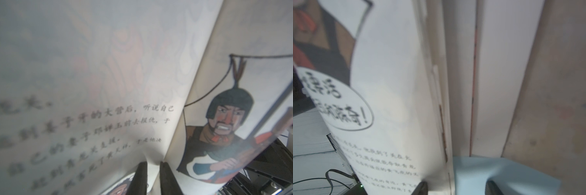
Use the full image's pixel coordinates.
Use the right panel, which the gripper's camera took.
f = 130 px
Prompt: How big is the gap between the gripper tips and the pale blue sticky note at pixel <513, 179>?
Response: I estimate 3.9 cm.

